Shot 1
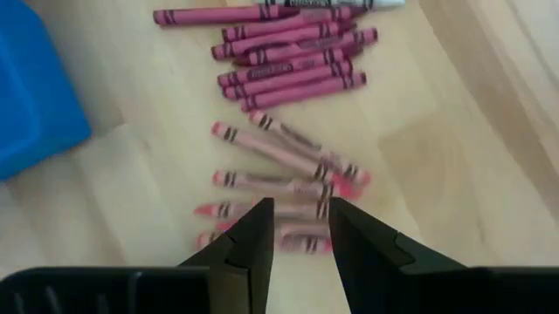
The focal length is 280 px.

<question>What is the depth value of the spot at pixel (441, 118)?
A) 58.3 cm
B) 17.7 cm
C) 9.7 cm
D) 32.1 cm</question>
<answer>B</answer>
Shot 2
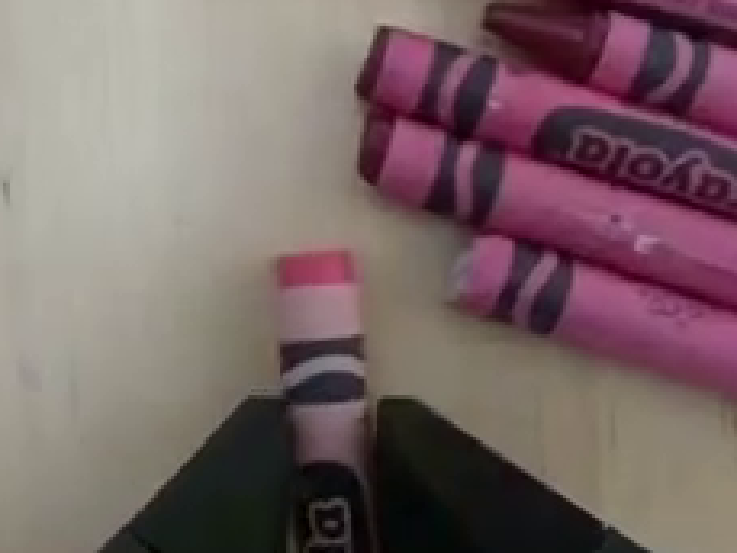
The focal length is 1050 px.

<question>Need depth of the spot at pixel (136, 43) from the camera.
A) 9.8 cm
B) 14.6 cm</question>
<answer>A</answer>
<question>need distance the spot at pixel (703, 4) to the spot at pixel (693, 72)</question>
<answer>0.6 cm</answer>
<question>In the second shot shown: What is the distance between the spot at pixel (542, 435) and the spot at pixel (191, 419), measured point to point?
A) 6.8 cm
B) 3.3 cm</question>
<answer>B</answer>
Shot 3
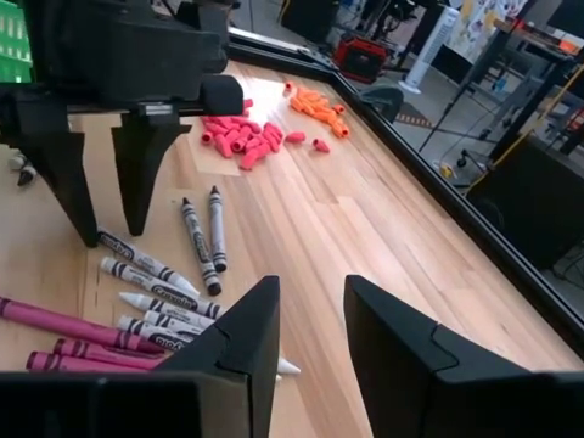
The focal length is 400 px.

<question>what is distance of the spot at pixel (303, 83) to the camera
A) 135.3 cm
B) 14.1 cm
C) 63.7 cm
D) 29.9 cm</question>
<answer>C</answer>
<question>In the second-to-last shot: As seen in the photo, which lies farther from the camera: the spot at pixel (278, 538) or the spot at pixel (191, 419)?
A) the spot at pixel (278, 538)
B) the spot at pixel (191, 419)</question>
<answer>B</answer>
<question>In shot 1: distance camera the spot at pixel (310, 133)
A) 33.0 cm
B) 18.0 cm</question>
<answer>B</answer>
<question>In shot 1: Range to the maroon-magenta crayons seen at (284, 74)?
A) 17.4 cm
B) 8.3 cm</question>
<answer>A</answer>
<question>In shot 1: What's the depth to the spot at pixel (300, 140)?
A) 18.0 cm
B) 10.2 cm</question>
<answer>A</answer>
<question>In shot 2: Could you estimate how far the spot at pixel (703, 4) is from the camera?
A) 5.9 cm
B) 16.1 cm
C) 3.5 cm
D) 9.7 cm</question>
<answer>D</answer>
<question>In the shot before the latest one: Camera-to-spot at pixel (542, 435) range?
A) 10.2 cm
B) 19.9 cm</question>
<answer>A</answer>
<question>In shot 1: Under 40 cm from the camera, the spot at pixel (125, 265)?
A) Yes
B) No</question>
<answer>A</answer>
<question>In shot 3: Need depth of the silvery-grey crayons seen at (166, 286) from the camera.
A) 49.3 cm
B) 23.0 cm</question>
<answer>B</answer>
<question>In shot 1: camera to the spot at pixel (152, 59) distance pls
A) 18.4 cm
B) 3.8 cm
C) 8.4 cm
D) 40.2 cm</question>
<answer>A</answer>
